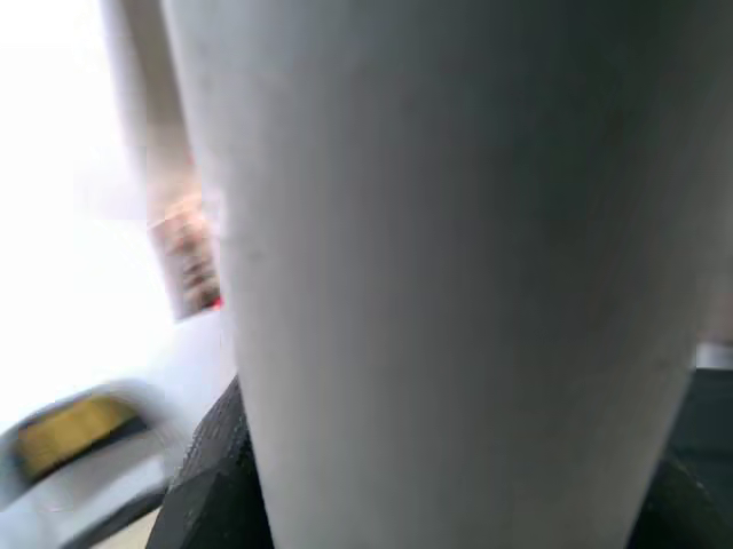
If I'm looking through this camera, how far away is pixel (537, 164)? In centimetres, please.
about 4.2 centimetres
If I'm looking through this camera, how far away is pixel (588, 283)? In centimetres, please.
about 4.7 centimetres
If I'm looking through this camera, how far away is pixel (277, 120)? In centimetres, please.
about 4.6 centimetres
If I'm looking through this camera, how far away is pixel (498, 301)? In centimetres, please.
about 4.7 centimetres
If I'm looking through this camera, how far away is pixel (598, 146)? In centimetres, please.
about 4.2 centimetres
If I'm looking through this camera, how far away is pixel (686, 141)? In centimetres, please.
about 4.4 centimetres
